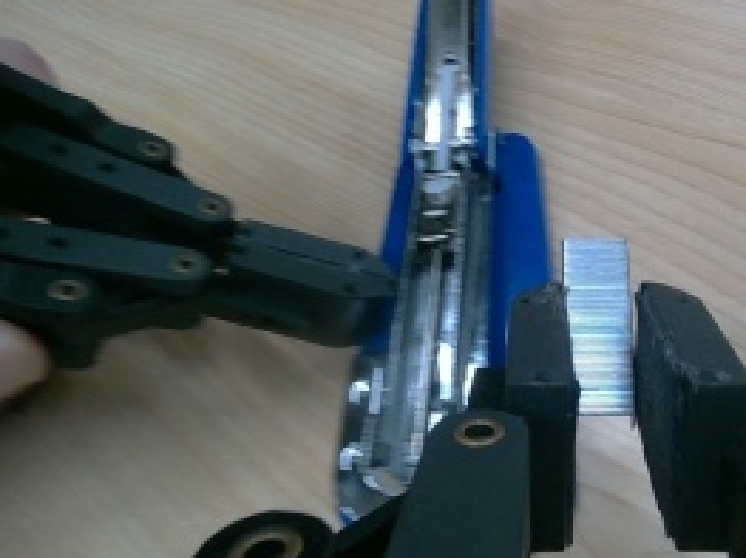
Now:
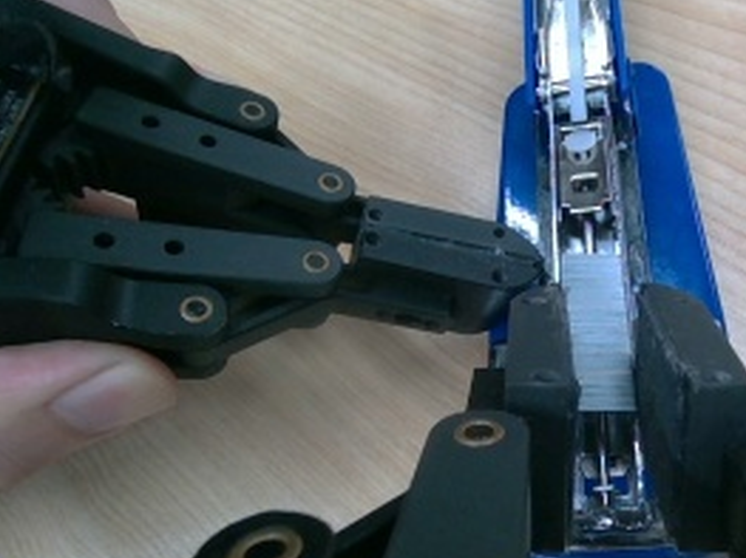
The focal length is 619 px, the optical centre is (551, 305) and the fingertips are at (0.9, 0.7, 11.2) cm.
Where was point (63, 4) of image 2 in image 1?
out of view
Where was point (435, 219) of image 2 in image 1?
[301, 240]
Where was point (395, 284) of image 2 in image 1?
[261, 292]
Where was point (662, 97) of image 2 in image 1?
[528, 160]
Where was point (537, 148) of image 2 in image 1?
[406, 195]
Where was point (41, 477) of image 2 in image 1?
out of view
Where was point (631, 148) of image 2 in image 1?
[485, 194]
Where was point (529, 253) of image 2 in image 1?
[383, 272]
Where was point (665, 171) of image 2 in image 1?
[522, 217]
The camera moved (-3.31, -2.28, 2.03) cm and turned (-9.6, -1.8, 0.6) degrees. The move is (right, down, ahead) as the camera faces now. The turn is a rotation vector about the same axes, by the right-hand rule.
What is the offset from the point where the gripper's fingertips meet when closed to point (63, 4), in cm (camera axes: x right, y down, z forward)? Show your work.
In image 1: out of view, so can't triangulate
Depth by eye ≈ 12.0 cm
Right of the camera ≈ -9.6 cm
Down from the camera ≈ -5.9 cm
From the fingertips = (right, down, depth) − fingertips = (-9.6, -5.9, 12.0) − (0.9, 0.7, 11.2) = (-10.5, -6.6, 0.8) cm
Is that point where the fingertips would close? no
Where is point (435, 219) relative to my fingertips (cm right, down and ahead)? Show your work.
In image 1: (301, 240)
Lens distortion: small
With the camera's turn undone = (301, 240) rotated by (9.6, 1.8, -0.6) degrees = (315, 136)
Parallax in x = 315 − 435 = -120 px
Pixels from centre = 315 − 551 = -236 px
Depth = (focal length × move right − pixels from centre × move ahead) ÷ parallax = (619 × (-3.31) − (-236) × 2.03) ÷ (-120) = (-2048.89 − (-479.08)) ÷ (-120) = -1569.81 ÷ (-120) = 13.1 cm
Right of the camera = (x − centre x) × depth ÷ focal length = (435 − 551) × 13.1 ÷ 619 = -2.5 cm
Down from the camera = (y − centre y) × depth ÷ focal length = (219 − 305) × 13.1 ÷ 619 = -1.8 cm
From the fingertips = (right, down, depth) − fingertips = (-2.5, -1.8, 13.1) − (0.9, 0.7, 11.2) = (-3.4, -2.5, 1.9) cm
Is that point where the fingertips would close? no
